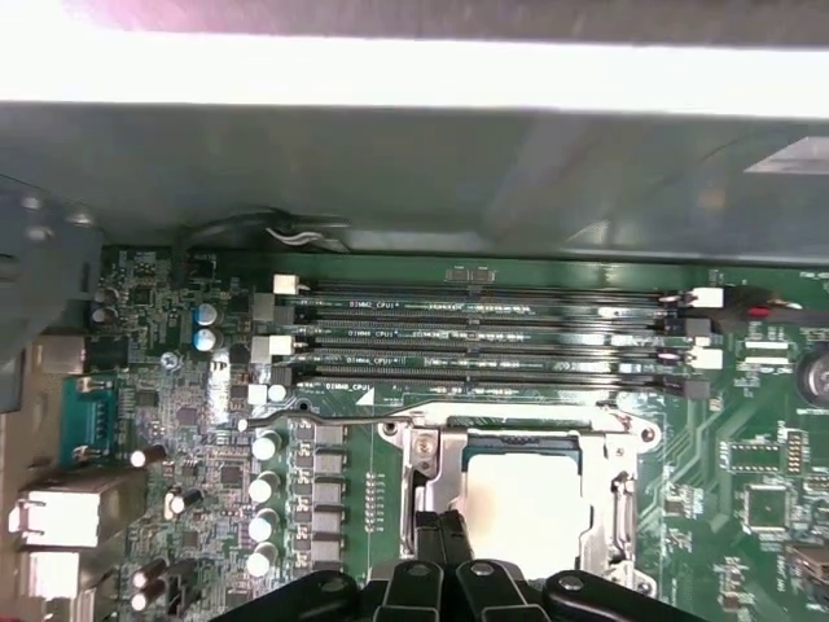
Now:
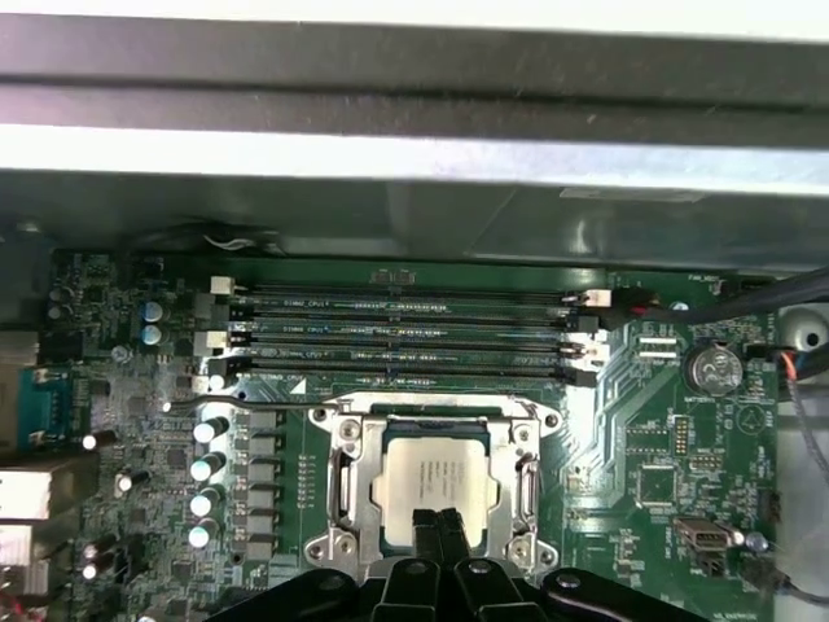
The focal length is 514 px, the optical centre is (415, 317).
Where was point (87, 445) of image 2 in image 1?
[135, 461]
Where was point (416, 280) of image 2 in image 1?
[496, 278]
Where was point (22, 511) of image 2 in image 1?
[68, 537]
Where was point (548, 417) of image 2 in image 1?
[644, 431]
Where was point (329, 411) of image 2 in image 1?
[401, 424]
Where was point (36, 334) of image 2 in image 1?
[82, 340]
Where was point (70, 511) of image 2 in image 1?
[116, 534]
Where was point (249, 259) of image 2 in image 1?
[309, 256]
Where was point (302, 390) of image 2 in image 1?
[370, 401]
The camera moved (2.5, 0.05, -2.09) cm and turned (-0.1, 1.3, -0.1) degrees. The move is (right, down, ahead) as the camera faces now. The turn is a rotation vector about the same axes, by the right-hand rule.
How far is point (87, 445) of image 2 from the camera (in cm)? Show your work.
Same point in image 1: (135, 461)
Lens distortion: small
Corrected for the turn = (135, 461) rotated by (0.1, -1.3, 0.1) degrees = (120, 461)
Disparity in x = 120 − 87 = 33 px
Pixels from centre = 120 − 415 = -295 px
Depth = (focal length × move right − pixels from centre × move ahead) ÷ disparity = (514 × 2.5 − (-295) × (-2.09)) ÷ 33 = (1285 − 616.55) ÷ 33 = 668.45 ÷ 33 = 20.3 cm
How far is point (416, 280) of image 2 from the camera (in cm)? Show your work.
Same point in image 1: (496, 278)
Lens distortion: small
Corrected for the turn = (496, 278) rotated by (0.1, -1.3, 0.1) degrees = (484, 277)
Disparity in x = 484 − 416 = 68 px
Pixels from centre = 484 − 415 = 69 px
Depth = (focal length × move right − pixels from centre × move ahead) ÷ disparity = (514 × 2.5 − 69 × (-2.09)) ÷ 68 = (1285 − (-144.21)) ÷ 68 = 1429.21 ÷ 68 = 21.0 cm
